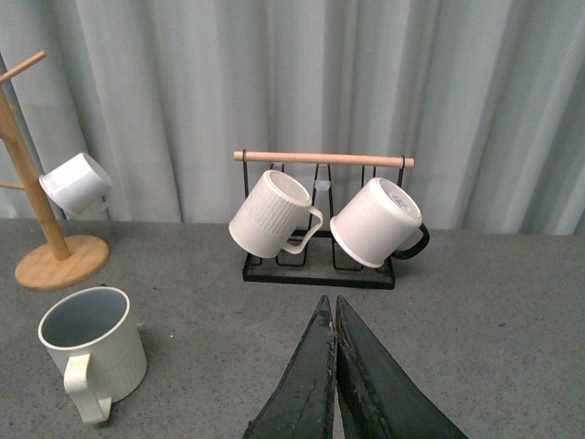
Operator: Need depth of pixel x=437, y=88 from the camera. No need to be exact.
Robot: 58 centimeters.
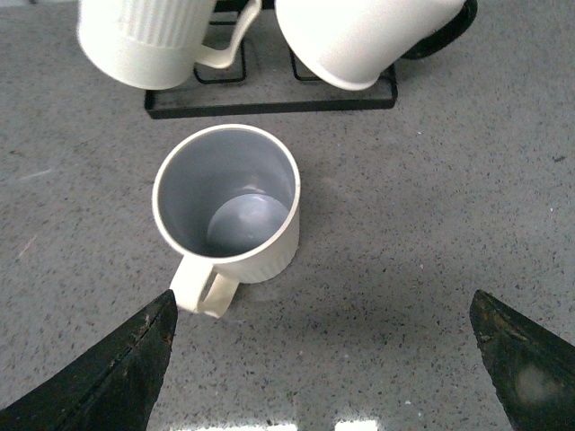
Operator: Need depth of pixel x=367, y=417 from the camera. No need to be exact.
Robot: 24 centimeters.
